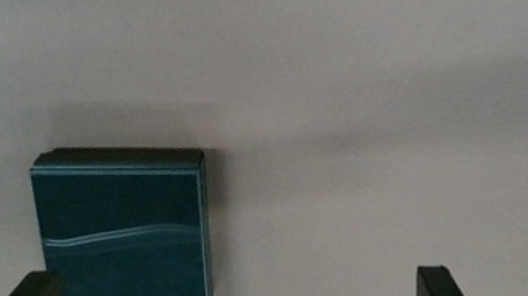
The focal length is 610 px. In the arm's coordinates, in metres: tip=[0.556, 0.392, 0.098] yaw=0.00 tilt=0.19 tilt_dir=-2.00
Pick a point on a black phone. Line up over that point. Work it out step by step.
Black phone: at (123, 239)
Going straight down, the gripper lands at: (268, 138)
Offset right in the picture: about -0.059 m
Offset up in the picture: about -0.038 m
Picture right, in the arm's axes = (cos(yaw), sin(yaw)) = (cos(0.00), sin(0.00)) = (1.000, 0.000)
Picture up, in the arm's axes = (-sin(yaw), cos(yaw)) = (0.000, 1.000)
Move = offset right * picture right + offset up * picture up = -0.059 * (1.000, 0.000) + (-0.038) * (0.000, 1.000) = (-0.059, -0.038) m
Goal = tip + move = (0.556, 0.392) + (-0.059, -0.038) = (0.497, 0.354) m
Distance to move = sqrt((-0.059)^2 + (-0.038)^2) = 0.070 m
Lined up already (within 0.02 m)? 0.070 >= 0.02, so no
